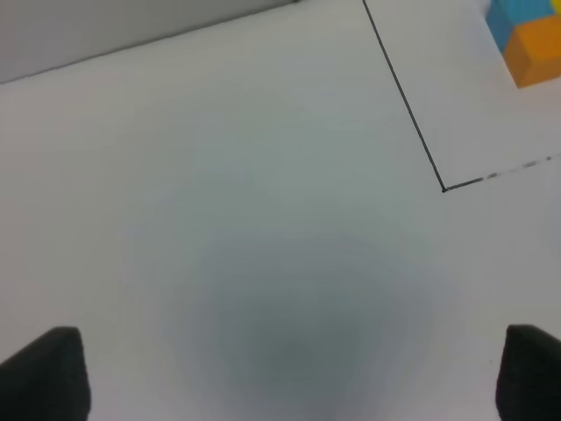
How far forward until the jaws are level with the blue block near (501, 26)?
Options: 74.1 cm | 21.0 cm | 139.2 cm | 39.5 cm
39.5 cm
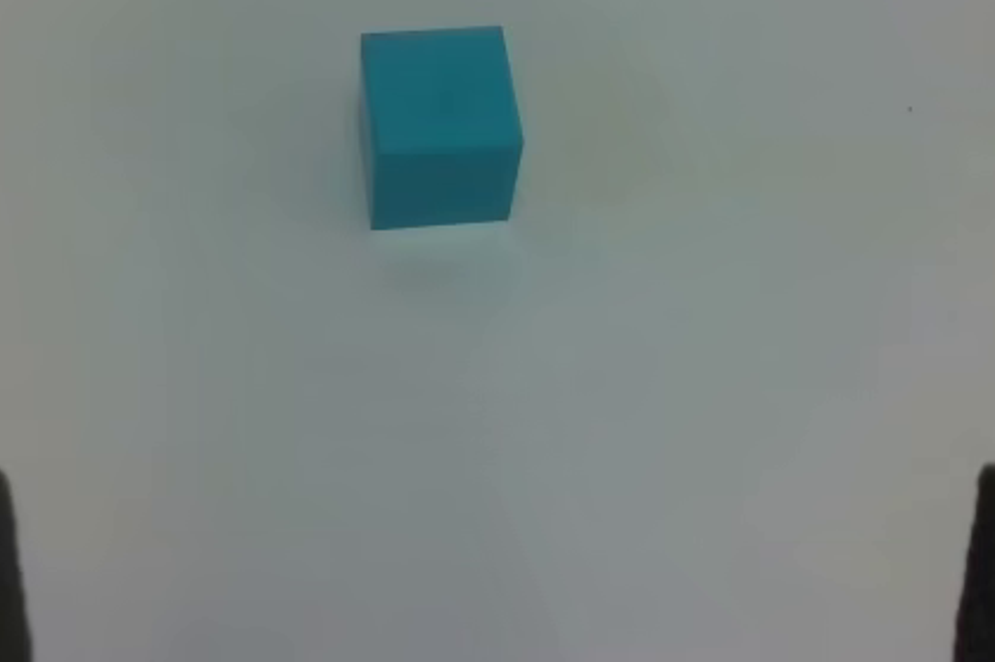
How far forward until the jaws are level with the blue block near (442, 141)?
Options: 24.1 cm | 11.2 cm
24.1 cm
